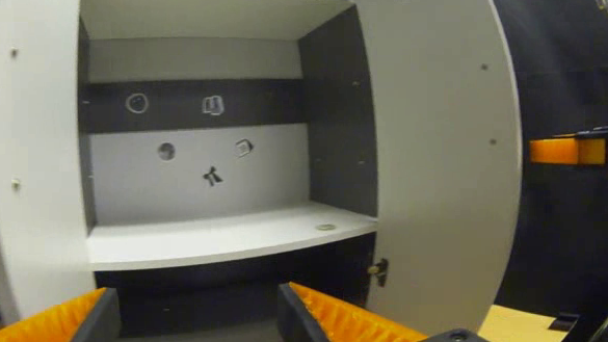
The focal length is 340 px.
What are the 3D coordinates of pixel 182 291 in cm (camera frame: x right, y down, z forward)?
(-25.6, 32.4, 68.7)

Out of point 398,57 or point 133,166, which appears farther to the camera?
point 133,166

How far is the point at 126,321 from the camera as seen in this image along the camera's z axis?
20.46 inches

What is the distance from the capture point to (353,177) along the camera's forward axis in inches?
25.98

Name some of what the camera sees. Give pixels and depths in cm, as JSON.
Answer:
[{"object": "grey cabinet", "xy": [204, 10], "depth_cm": 52.4}]

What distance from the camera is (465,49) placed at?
37.8cm

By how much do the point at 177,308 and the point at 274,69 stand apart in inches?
25.50

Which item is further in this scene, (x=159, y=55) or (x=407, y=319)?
(x=159, y=55)

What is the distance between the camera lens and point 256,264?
2.545ft

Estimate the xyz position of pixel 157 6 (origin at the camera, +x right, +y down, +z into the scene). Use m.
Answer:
(-0.236, -0.324, 0.466)

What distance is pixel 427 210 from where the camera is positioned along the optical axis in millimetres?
484

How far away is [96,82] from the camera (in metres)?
0.566

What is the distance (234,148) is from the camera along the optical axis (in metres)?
0.724

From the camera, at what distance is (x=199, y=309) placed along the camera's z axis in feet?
2.020

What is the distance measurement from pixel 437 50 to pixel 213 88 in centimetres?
47.7

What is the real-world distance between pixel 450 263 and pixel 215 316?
444 millimetres

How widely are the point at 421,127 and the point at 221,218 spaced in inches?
17.07

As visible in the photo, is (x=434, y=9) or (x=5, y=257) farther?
(x=434, y=9)
